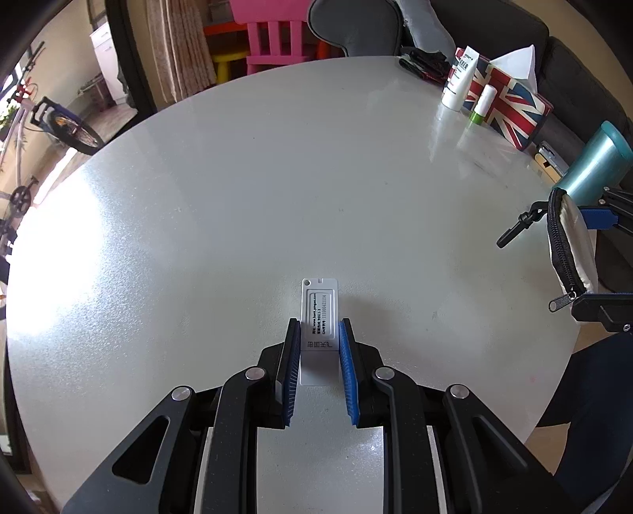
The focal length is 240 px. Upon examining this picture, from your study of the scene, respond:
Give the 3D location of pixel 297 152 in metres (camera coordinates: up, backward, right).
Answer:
(0.100, -0.194, -0.019)

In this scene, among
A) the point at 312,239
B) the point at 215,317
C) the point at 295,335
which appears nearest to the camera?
the point at 295,335

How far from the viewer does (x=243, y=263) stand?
14.9 centimetres

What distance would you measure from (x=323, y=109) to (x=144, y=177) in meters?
0.203

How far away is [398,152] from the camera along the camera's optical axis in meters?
0.202

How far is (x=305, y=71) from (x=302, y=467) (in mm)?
449

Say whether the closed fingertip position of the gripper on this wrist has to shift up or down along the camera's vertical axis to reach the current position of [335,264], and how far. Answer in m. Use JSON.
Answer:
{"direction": "up", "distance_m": 0.037}

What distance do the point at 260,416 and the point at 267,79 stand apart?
38.2 cm

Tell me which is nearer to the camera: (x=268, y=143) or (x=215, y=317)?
(x=215, y=317)

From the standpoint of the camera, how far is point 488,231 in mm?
171

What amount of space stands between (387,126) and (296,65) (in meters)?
0.226

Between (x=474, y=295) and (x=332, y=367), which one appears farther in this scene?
(x=474, y=295)

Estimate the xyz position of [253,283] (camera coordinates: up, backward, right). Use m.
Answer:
(-0.009, -0.144, -0.040)

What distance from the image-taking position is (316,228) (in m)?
0.162

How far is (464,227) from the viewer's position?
17.0cm

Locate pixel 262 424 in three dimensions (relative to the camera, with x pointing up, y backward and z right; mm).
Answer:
(-50, -65, -18)

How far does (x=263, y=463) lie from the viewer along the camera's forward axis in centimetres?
10.0

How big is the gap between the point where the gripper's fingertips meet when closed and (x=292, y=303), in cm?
2.3

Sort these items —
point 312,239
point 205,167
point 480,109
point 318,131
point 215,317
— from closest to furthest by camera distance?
1. point 215,317
2. point 312,239
3. point 205,167
4. point 318,131
5. point 480,109

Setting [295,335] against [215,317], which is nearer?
[295,335]

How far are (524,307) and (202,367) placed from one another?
238 mm

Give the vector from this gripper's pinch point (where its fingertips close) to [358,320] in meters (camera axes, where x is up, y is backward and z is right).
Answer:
(0.004, -0.007, 0.023)

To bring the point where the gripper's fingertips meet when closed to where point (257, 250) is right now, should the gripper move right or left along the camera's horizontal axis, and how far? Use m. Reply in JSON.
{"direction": "left", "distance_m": 0.040}

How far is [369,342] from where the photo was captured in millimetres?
133

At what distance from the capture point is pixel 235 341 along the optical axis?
129mm

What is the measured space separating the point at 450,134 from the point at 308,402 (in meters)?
0.308

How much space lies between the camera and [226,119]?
0.218 meters
